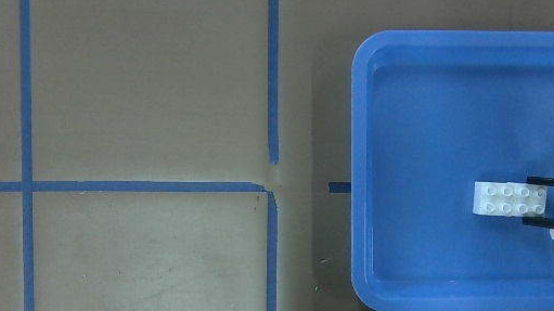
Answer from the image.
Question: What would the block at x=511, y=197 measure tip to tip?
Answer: 0.067 m.

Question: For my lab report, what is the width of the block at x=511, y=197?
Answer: 0.033 m.

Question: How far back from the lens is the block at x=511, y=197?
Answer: 0.489 m.

